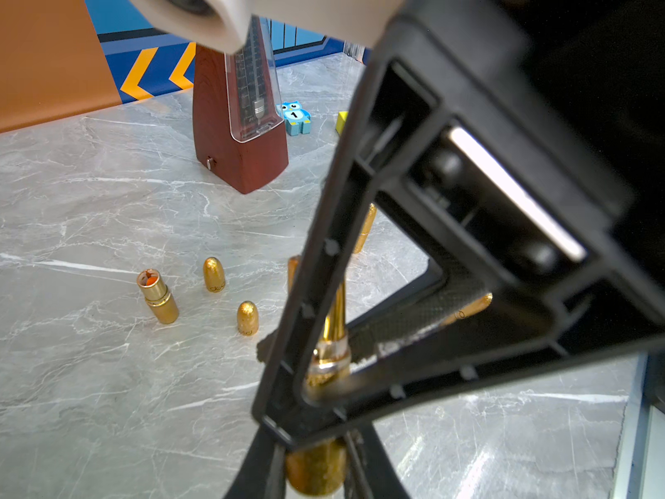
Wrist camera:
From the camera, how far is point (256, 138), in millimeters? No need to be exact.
The camera is 327 mm from point (256, 138).
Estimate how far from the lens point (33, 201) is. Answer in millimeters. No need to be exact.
Approximately 294 mm.
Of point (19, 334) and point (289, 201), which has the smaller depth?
Point (19, 334) is nearer.
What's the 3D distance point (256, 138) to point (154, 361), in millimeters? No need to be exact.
Looks like 241 mm.
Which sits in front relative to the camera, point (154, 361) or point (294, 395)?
Point (294, 395) is closest.
